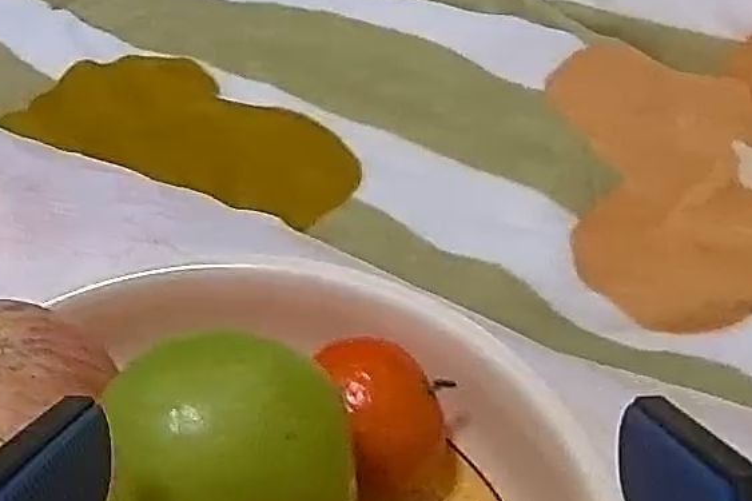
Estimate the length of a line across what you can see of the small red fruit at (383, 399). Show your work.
True size ≈ 3.8 cm
Endpoints: (362, 337), (413, 485)
Size in pixels = √((413 − 362)² + (485 − 337)²) = 157 px
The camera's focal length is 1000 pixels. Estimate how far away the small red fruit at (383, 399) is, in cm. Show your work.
Depth = focal length × true size / size in pixels = 1000 × 3.8 / 157 = 24.2 cm
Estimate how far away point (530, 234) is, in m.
0.549
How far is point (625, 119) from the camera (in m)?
0.597
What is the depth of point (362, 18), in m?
0.689
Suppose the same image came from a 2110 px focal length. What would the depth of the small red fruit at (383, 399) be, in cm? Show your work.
Depth = focal length × true size / size in pixels = 2110 × 3.8 / 157 = 51.1 cm
